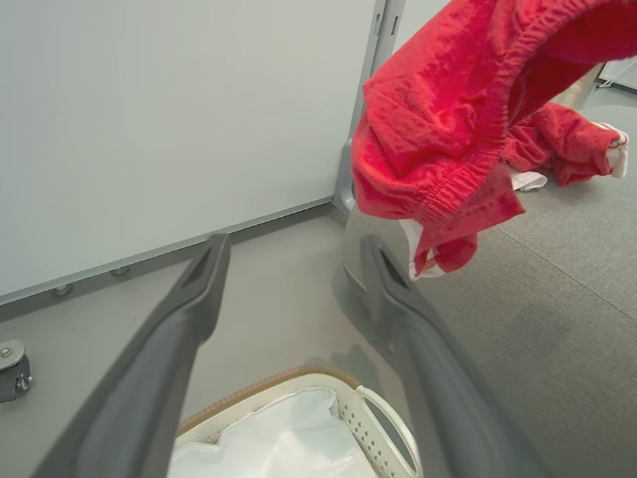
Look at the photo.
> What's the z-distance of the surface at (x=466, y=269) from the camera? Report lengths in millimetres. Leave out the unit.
431
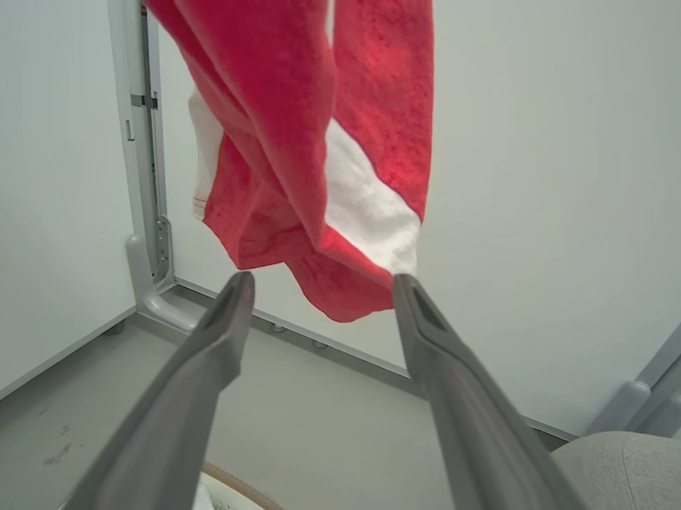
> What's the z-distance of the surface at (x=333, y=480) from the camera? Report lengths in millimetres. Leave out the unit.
586
